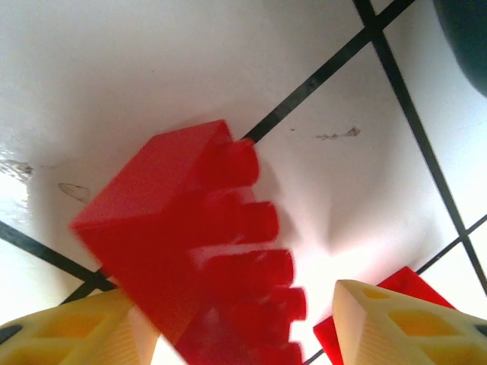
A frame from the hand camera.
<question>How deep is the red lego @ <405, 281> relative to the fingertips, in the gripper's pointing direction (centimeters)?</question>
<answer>2.2 centimeters.</answer>
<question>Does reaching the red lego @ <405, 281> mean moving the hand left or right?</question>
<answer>Right.</answer>
